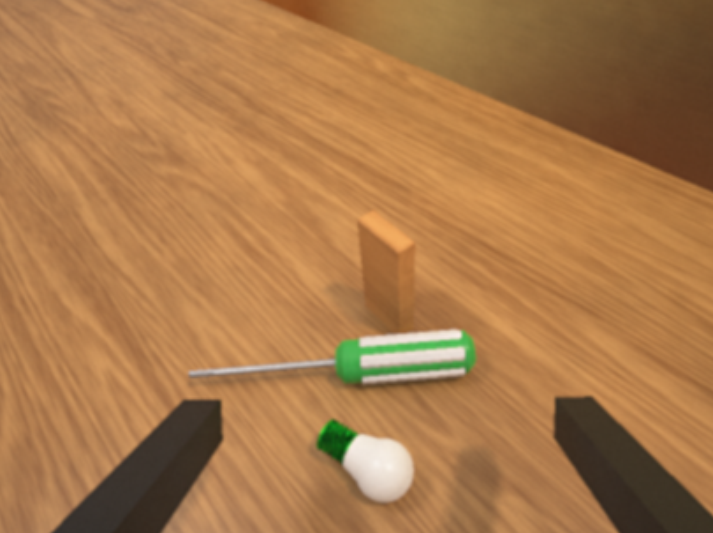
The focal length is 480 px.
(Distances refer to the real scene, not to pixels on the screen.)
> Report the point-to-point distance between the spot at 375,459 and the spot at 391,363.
0.04 m.
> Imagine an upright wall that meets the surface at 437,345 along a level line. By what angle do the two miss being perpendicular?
8°.
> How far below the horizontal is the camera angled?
47°.
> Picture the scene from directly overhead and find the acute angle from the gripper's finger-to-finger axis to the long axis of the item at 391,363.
4°.
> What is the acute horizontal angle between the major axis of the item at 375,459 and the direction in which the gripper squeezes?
32°.
